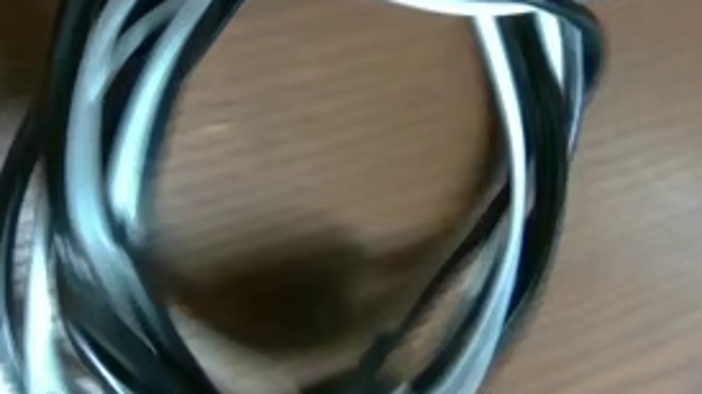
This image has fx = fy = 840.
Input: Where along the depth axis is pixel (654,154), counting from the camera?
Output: 23.2 cm
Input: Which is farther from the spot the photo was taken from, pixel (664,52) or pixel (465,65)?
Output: pixel (664,52)
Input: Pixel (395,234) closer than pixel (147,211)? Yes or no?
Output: no
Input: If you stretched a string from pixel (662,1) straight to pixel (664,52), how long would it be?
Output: 1.4 cm
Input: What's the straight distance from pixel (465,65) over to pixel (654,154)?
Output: 7.6 cm
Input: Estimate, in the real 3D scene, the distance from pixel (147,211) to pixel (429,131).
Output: 6.6 cm
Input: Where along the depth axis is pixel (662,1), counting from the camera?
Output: 21.0 cm
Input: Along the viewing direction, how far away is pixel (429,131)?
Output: 18.6 cm
